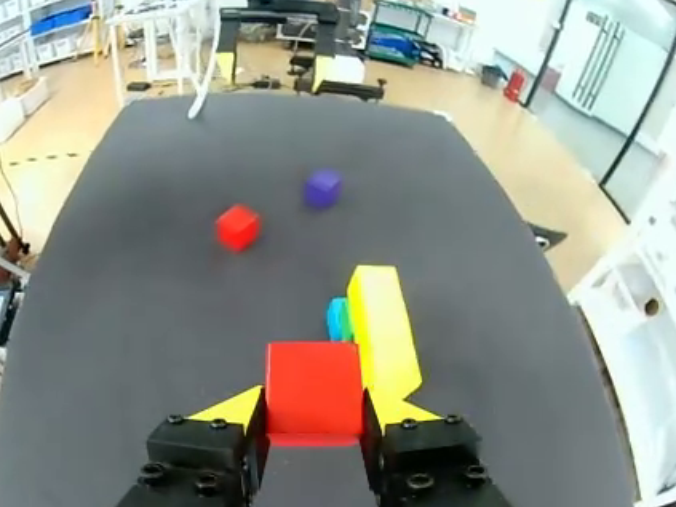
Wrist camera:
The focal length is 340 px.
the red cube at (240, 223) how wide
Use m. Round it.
~0.04 m
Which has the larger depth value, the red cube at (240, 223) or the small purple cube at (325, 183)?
the small purple cube
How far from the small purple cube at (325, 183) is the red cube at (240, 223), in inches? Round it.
~5 in
